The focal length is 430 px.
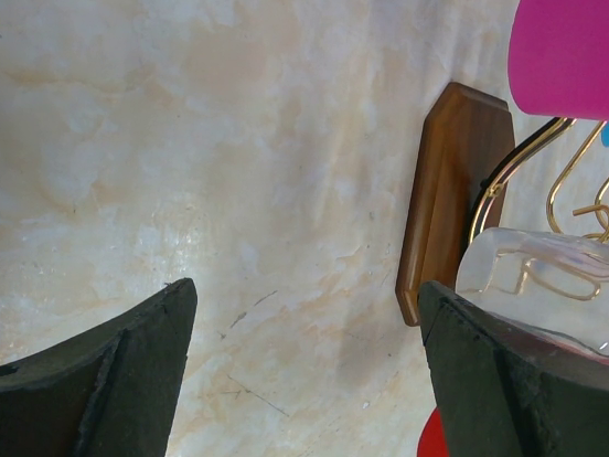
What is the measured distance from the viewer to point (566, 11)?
0.20m

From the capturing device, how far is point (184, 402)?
266 millimetres

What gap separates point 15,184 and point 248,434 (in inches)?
8.73

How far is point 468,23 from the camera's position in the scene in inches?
14.25

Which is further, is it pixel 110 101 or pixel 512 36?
pixel 512 36

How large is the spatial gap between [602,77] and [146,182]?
228 mm

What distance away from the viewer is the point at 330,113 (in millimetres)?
290

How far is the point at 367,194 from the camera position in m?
0.33

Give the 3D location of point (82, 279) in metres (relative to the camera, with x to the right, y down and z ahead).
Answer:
(-0.112, 0.026, 0.214)

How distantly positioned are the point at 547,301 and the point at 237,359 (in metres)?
0.19

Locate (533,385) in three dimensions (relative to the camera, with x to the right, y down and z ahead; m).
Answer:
(0.039, 0.027, 0.073)

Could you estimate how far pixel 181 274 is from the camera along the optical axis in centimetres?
24.7

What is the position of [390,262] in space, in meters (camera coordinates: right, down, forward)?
(0.072, 0.028, 0.363)

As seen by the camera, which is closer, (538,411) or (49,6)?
(538,411)

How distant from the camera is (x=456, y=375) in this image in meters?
0.11

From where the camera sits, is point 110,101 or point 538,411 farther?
point 110,101

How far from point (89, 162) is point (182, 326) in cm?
11.4

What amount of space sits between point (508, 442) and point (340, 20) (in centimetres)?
26.5

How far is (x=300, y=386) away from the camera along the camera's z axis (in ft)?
1.07

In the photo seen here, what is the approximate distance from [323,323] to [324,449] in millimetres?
121

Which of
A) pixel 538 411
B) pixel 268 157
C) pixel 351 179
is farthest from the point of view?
pixel 351 179

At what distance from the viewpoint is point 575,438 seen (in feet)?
0.20

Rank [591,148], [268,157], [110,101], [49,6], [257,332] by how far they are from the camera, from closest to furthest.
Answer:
1. [49,6]
2. [110,101]
3. [268,157]
4. [257,332]
5. [591,148]
